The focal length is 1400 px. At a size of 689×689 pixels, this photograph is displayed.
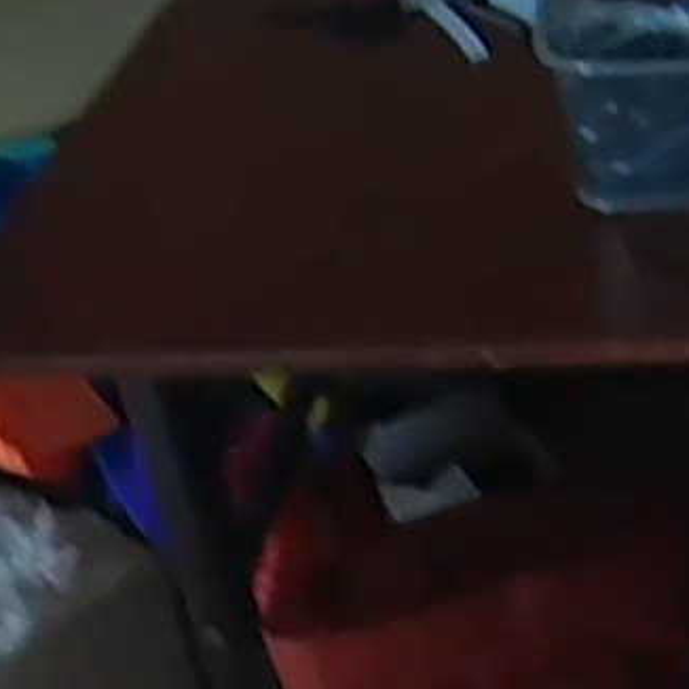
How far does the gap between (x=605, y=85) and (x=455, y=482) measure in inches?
18.46

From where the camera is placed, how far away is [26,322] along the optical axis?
96.7cm

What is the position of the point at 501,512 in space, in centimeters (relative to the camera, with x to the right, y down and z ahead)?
(10.6, 11.1, 94.4)

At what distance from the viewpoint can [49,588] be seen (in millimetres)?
444

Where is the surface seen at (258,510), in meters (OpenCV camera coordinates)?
(-0.070, 0.138, 1.211)

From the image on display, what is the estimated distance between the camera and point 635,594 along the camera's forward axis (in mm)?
937

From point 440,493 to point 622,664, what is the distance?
242mm

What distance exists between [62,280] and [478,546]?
1.087 feet

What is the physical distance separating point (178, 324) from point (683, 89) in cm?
41.6

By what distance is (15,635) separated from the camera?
0.427 m

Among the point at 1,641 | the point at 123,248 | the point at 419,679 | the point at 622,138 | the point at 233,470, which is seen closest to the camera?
the point at 1,641

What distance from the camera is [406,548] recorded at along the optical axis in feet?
3.005

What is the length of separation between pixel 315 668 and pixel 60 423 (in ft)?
1.268

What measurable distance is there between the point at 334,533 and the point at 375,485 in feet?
0.171

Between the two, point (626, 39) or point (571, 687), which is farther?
point (571, 687)

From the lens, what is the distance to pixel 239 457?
1.199 meters

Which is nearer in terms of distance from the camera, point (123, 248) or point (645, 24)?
point (645, 24)

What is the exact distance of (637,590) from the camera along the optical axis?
939 mm

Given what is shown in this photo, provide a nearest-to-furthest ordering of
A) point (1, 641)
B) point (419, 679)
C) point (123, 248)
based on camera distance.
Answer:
point (1, 641)
point (419, 679)
point (123, 248)

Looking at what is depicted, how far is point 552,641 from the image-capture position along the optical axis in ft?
3.014

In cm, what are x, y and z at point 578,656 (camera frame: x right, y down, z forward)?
(15.2, 20.0, 91.8)

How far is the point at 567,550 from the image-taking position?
0.940m
